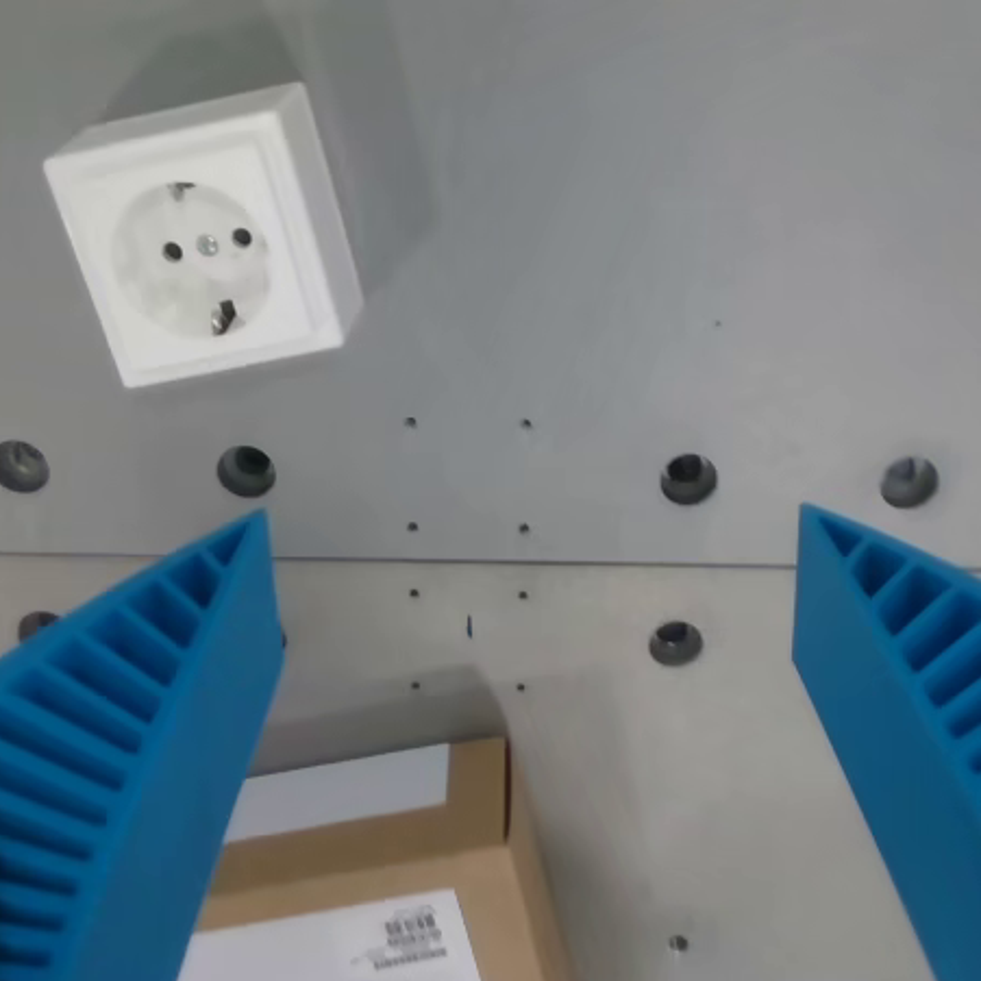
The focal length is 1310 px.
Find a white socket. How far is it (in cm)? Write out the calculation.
Location: (199, 207)
Edges: (81, 266), (337, 209)
Apparent size = √((337 − 81)² + (266 − 209)²) = 262 px
Actual size ≈ 7.0 cm
Depth = focal length × actual size ÷ apparent size = 1310 × 7.0 ÷ 262 = 35.0 cm
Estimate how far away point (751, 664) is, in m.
0.45
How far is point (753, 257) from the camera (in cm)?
38.8
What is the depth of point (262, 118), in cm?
32.5
